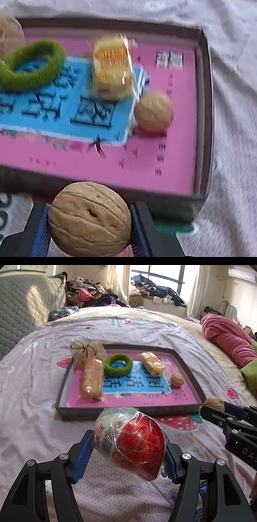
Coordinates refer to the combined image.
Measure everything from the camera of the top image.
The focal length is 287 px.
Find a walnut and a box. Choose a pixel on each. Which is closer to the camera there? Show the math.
Walnut: at (89, 221), depth ≈ 10.5 cm
Box: at (48, 179), depth ≈ 19.3 cm
Depths: 10.5 < 19.3
Closer to the camera: walnut
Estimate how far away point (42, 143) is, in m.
0.24
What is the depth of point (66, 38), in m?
0.36
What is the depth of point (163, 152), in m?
0.23
